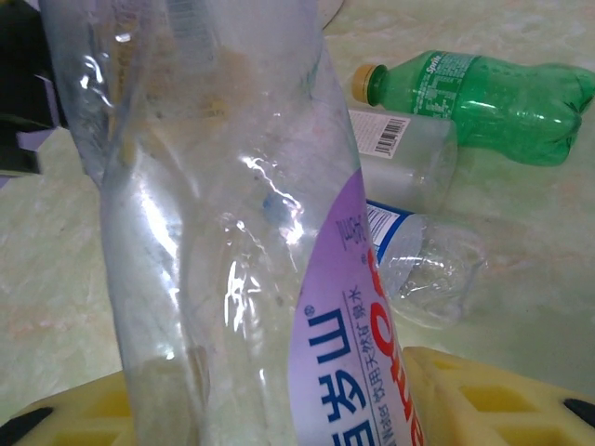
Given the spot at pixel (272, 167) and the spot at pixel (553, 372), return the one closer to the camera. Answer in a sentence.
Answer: From the camera's viewpoint, the closer of the spot at pixel (272, 167) and the spot at pixel (553, 372) is the spot at pixel (272, 167).
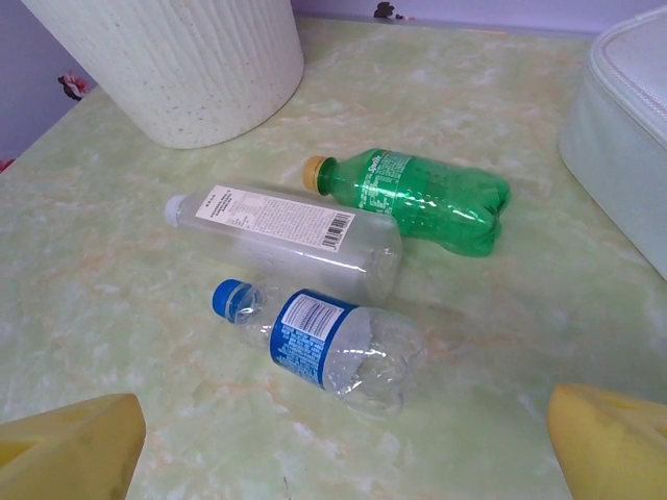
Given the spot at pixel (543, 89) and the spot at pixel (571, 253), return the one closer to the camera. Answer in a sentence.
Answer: From the camera's viewpoint, the closer of the spot at pixel (543, 89) and the spot at pixel (571, 253) is the spot at pixel (571, 253).
